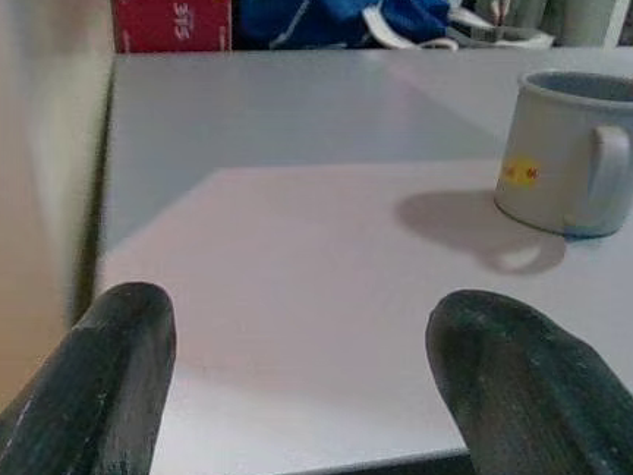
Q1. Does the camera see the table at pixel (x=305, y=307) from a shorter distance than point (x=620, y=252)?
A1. Yes

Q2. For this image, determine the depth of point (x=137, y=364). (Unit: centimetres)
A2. 7.5 cm from the camera.

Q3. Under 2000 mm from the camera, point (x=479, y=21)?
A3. Yes

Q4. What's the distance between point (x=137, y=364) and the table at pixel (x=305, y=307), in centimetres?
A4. Best guess: 21.3 cm.

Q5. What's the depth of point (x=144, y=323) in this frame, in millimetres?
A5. I'd estimate 82 mm.

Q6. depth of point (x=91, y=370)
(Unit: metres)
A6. I'd say 0.067 m.

